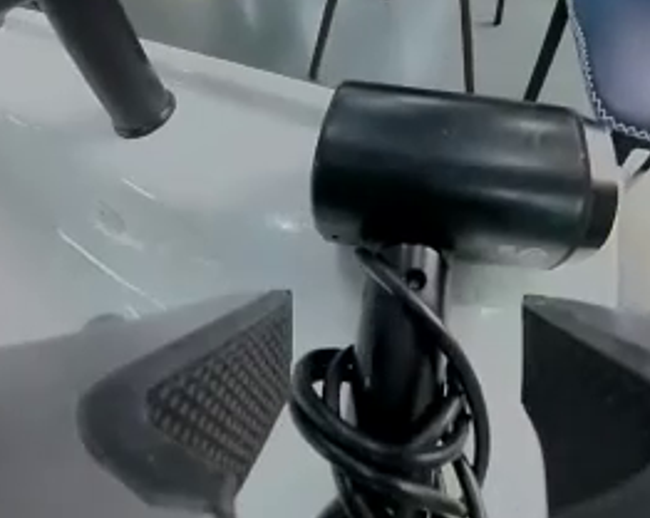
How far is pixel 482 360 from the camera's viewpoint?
166mm

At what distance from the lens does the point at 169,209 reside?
0.726 feet

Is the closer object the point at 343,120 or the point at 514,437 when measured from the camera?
the point at 343,120

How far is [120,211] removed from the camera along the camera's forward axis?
23.0cm

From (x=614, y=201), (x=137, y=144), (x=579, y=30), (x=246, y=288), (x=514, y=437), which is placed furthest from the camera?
(x=579, y=30)

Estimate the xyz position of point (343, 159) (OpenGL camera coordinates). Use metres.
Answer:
(0.006, 0.034, -0.128)

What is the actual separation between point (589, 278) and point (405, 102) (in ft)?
0.43

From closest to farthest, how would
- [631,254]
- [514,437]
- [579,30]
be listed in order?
[514,437] → [579,30] → [631,254]

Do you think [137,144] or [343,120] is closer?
[343,120]

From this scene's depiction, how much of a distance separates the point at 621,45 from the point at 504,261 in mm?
342

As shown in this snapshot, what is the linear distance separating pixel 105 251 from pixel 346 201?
167mm

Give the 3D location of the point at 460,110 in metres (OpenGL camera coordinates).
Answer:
(0.049, 0.052, -0.122)

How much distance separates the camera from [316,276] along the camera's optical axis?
0.628 ft

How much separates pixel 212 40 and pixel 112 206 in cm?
103.6

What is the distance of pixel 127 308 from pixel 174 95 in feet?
0.46

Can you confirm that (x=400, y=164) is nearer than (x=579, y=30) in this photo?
Yes

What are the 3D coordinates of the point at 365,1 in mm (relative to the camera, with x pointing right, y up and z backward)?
(104, 800, -986)

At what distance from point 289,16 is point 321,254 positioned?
1.13m

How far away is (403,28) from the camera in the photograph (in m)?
0.92

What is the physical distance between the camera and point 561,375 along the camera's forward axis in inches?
3.40

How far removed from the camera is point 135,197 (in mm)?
230

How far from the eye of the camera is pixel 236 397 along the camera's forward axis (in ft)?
0.30

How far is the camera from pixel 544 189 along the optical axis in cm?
11.4
